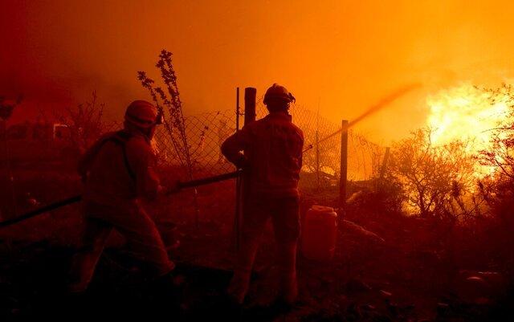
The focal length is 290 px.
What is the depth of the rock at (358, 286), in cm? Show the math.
Edge pixels: (345, 287), (371, 287)
True size ≈ 31.3 cm
Size in pixels = 371 - 345 = 26 px
Distance from the camera = focal length * true size / size in pixels = 290 * 31.3 / 26 = 349.1 cm
